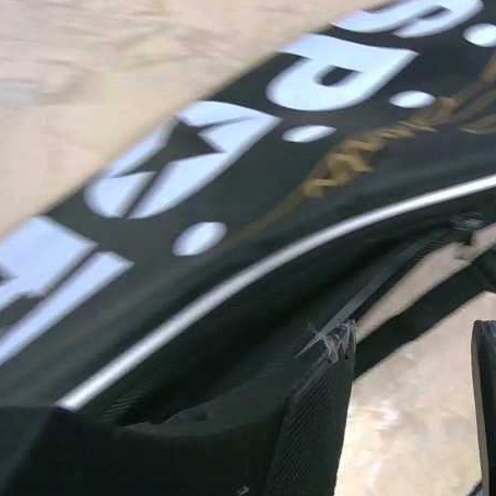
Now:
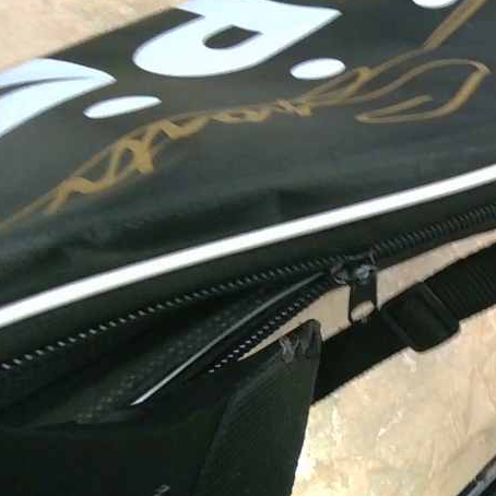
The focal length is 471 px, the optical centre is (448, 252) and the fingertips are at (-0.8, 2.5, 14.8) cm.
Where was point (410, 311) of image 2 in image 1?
[487, 262]
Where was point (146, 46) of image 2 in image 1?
[276, 87]
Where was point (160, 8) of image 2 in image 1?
[267, 54]
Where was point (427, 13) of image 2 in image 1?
[483, 51]
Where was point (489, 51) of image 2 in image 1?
out of view
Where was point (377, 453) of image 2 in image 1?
[448, 405]
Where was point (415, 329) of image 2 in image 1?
[491, 275]
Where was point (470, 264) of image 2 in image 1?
out of view
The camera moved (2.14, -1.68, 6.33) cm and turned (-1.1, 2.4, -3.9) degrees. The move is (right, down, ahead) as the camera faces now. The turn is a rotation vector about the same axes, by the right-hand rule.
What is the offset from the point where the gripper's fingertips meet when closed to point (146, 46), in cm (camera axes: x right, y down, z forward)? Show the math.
In image 1: (276, 87)
Lens distortion: small
Corrected for the turn = (276, 87) rotated by (1.1, -2.4, 3.9) degrees = (264, 62)
Shift in x = 264 - 146 = 118 px
Pixels from centre = 264 - 448 = -184 px
Depth = (focal length × move right - pixels from centre × move ahead) / shift = (471 × 2.14 - (-184) × 6.33) / 118 = (1007.94 - (-1164.72)) / 118 = 2172.66 / 118 = 18.4 cm
Right of the camera ≈ -12.0 cm
Down from the camera ≈ -8.2 cm
Offset = (right, down, depth) - fingertips = (-12.0, -8.2, 18.4) - (-0.8, 2.5, 14.8) = (-11.2, -10.7, 3.6) cm
Between the fingers? no
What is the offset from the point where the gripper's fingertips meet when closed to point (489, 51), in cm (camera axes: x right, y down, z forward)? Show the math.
In image 1: out of view, so can't triangulate
Depth by eye ≈ 17.1 cm
Right of the camera = (x - centre x) × depth / focal length = (489 - 448) × 17.1 / 471 = 1.5 cm
Down from the camera = (y - centre y) × depth / focal length = (51 - 252) × 17.1 / 471 = -7.3 cm
Offset = (right, down, depth) - fingertips = (1.5, -7.3, 17.1) - (-0.8, 2.5, 14.8) = (2.3, -9.8, 2.3) cm
Between the fingers? no
